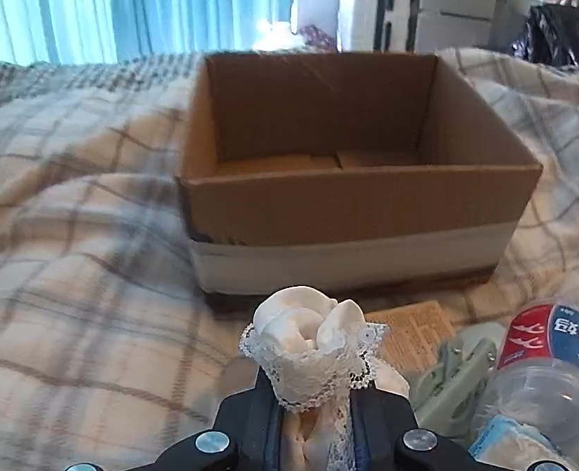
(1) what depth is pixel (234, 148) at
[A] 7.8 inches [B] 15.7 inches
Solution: [B]
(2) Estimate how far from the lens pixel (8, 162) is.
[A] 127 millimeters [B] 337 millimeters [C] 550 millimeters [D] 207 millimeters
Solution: [B]
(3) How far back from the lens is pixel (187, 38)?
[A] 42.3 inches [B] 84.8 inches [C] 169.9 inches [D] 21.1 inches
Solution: [B]
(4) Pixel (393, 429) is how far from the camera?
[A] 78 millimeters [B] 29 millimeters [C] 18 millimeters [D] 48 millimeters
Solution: [A]
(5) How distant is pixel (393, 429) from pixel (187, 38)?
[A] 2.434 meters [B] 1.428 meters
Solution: [A]
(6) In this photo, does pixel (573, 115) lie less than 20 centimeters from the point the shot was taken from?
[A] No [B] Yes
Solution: [A]
